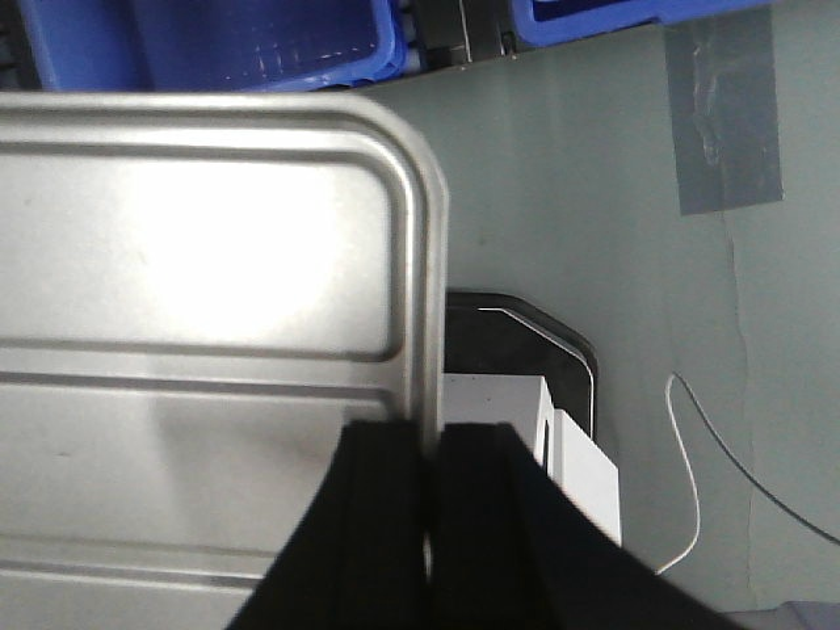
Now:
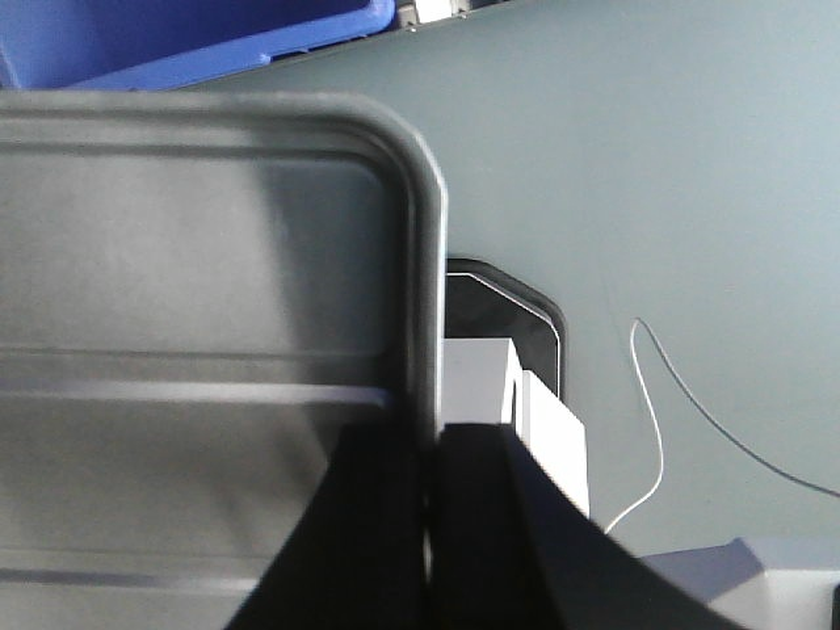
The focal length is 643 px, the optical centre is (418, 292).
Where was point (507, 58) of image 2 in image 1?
[549, 101]
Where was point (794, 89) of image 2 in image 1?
out of view
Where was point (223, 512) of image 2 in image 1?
hidden
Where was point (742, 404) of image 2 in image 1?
[782, 459]
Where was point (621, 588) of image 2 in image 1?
on the gripper
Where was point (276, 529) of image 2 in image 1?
hidden
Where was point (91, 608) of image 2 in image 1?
out of view
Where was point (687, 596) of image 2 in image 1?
on the gripper
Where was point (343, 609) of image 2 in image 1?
on the gripper
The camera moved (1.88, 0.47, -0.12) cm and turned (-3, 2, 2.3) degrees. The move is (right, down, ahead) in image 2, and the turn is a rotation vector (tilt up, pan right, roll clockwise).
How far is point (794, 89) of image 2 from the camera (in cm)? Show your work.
Match in image 1: out of view, so can't triangulate
Estimated depth ≈ 90.8 cm
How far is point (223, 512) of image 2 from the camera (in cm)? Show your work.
Match in image 1: hidden, so can't triangulate
Estimated depth ≈ 12.0 cm
